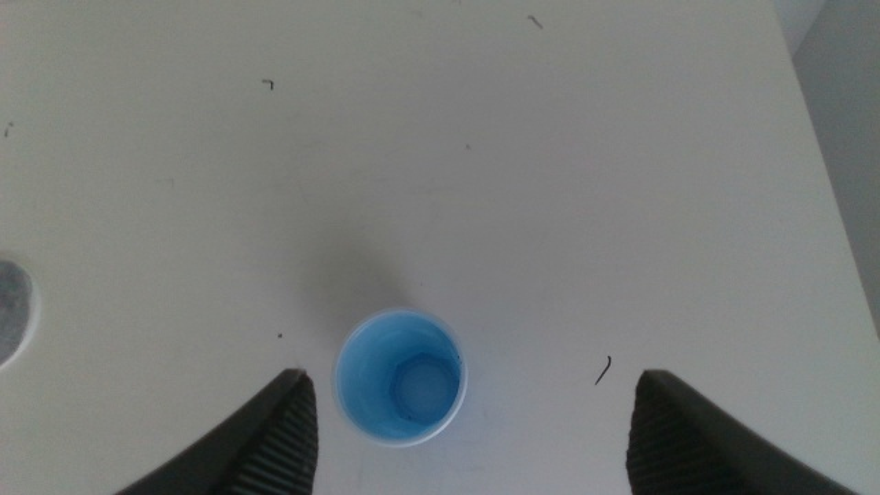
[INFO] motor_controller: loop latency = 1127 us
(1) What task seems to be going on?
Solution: Possibly picking up a cup.
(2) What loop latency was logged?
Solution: The logged loop latency was 1127 us.
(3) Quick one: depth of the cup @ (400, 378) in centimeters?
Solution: The range from the camera to the cup @ (400, 378) is 39.1 centimeters.
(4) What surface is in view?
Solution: It is a plain, pale surface with a few small dark marks on it.
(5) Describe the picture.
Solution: Two dark, ridged gripper fingers reach in from the bottom edge over a pale surface with a blue cup on it, and a round grey shape with a white rim is partly visible at the left edge.
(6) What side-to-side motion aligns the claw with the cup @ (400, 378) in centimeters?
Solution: To line the gripper up with the cup @ (400, 378), it needs to move 3.2 centimeters to the left.
